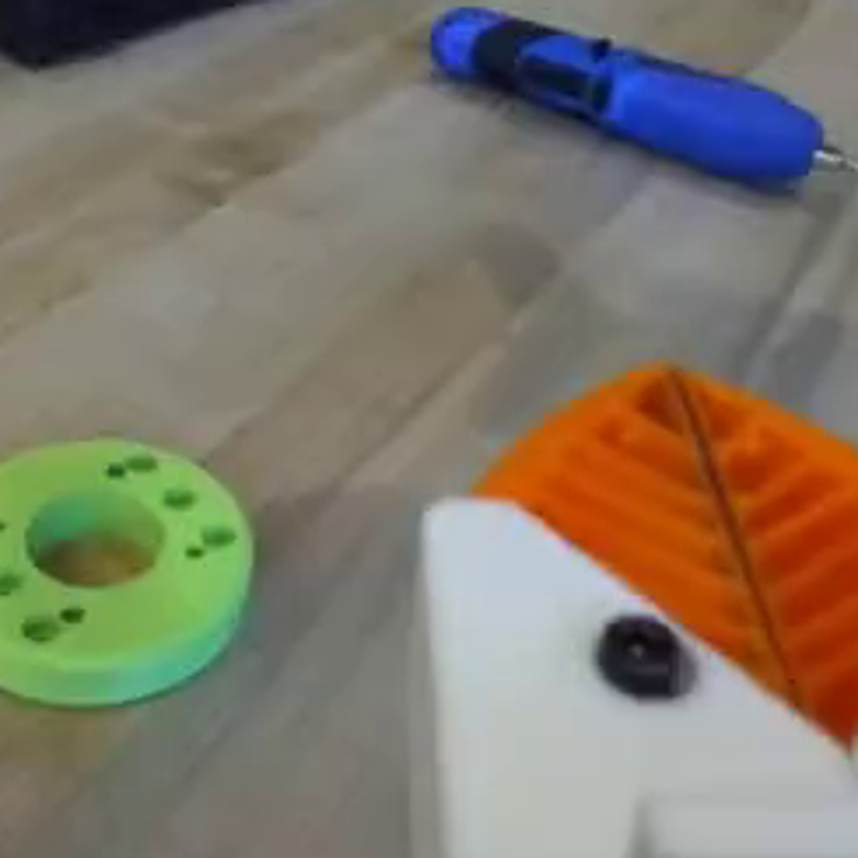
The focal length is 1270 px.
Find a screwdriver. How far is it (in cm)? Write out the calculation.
Position in the image: (635, 96)
Endpoints: (438, 20), (819, 161)
Span in pixels = √((819 - 438)² + (161 - 20)²) = 406 px
Real span ≈ 20.8 cm
Depth = focal length × real span / span in pixels = 1270 × 20.8 / 406 = 65.1 cm
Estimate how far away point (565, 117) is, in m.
0.672
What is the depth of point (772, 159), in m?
0.612
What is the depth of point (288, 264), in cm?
52.2
